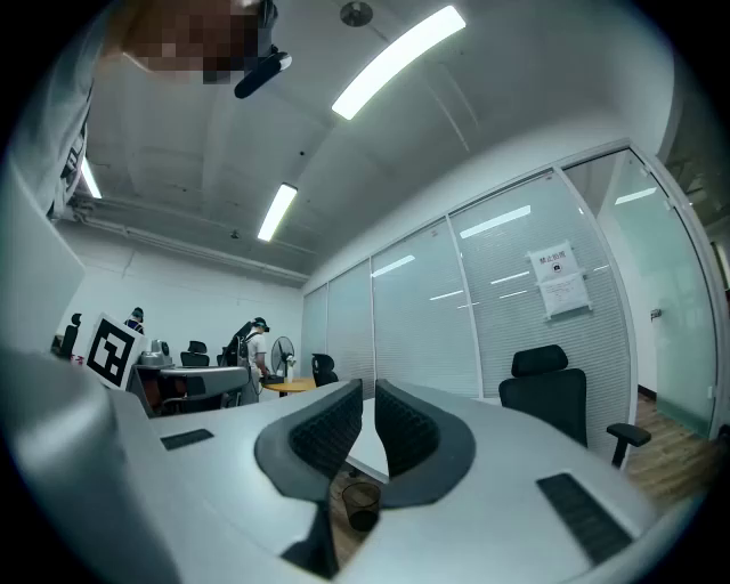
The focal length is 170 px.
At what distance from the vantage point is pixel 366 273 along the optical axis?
2.599 metres

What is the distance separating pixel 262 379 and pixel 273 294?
2475mm

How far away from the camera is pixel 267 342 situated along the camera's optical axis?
11.863 ft

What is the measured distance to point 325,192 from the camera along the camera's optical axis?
303.7 cm

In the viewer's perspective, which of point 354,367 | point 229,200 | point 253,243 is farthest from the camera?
point 253,243

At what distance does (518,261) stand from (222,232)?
5420 mm

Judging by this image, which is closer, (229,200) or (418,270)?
(418,270)

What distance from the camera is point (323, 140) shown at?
211.3 cm

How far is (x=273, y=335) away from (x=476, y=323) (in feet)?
13.296

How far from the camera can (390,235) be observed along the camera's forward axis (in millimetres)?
2364

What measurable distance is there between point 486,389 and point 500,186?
6.185 feet

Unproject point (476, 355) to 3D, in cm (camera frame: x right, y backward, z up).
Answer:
(92.8, -126.3, -53.8)

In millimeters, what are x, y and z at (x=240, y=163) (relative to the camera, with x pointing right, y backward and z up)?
(-2229, -2217, 2267)

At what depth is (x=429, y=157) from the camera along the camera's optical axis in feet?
6.713

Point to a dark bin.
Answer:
(362, 502)

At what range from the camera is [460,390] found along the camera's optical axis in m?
1.283

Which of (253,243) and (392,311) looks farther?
(253,243)

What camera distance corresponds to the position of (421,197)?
2065 millimetres
